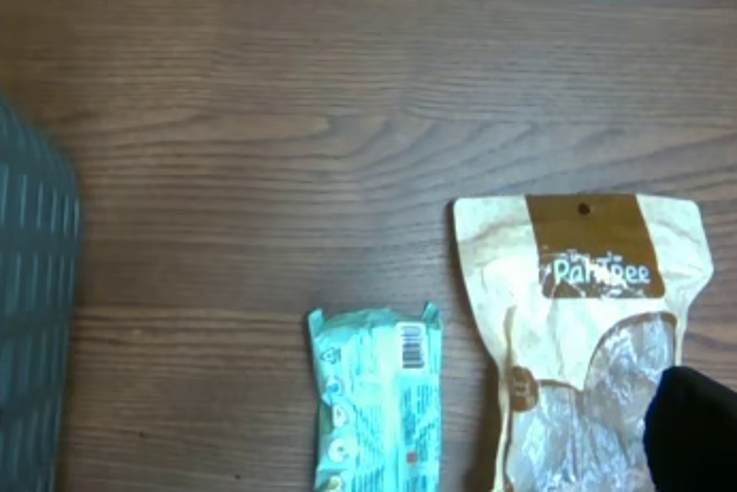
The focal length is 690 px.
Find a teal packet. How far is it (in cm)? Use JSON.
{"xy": [378, 348], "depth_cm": 39.6}
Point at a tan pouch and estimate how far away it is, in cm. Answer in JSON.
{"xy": [584, 267], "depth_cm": 39.1}
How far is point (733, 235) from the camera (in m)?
0.43
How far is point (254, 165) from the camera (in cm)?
43.7
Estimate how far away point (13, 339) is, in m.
0.29
